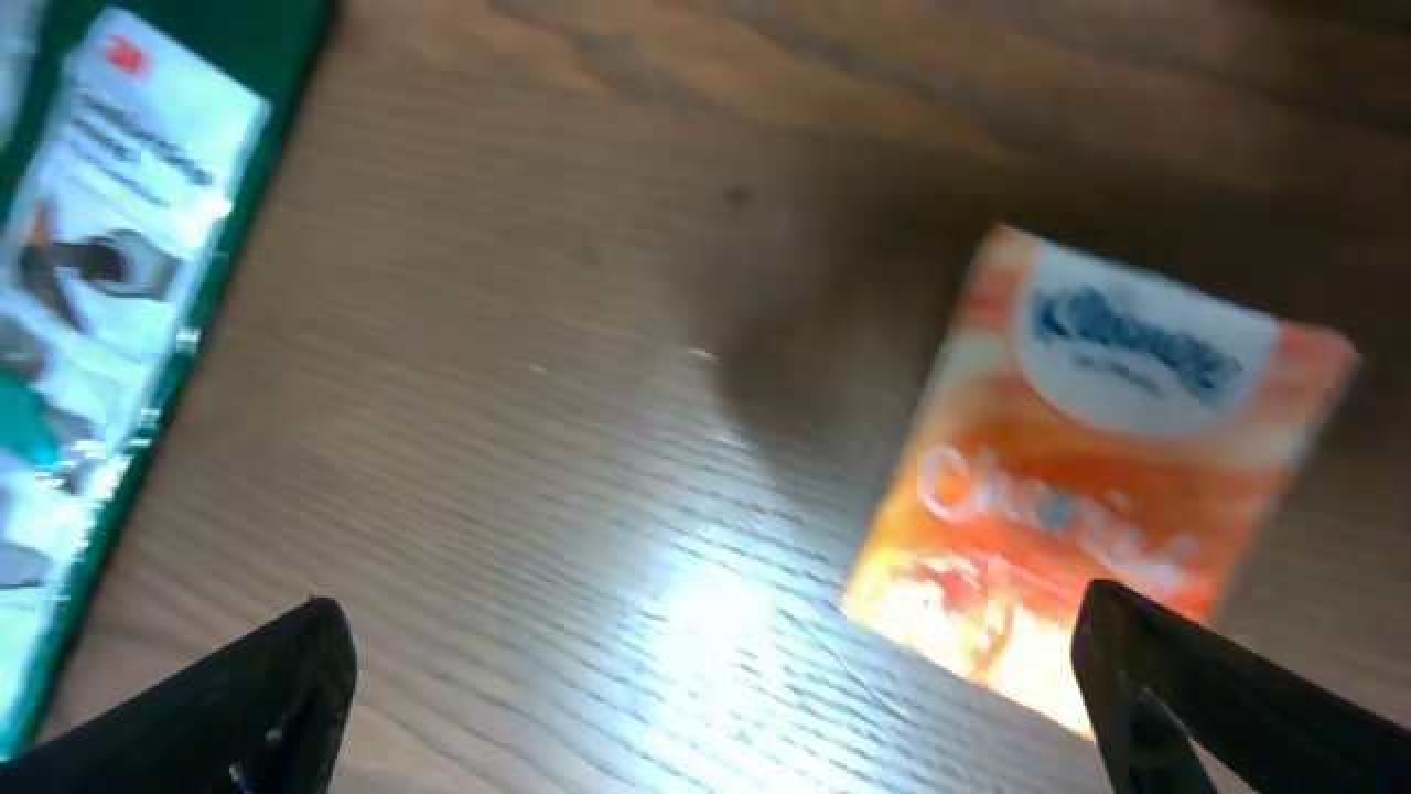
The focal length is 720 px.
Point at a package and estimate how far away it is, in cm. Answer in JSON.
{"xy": [1129, 398], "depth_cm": 10.9}
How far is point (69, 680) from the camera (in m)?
0.240
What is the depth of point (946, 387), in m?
0.122
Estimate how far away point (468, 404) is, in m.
0.182
